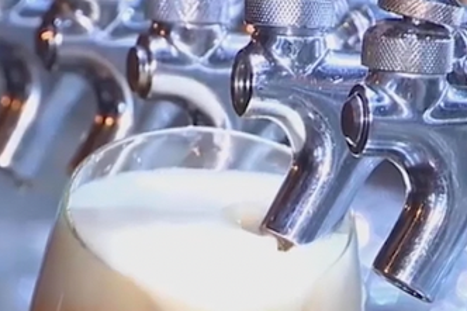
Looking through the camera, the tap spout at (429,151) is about 710 mm away.
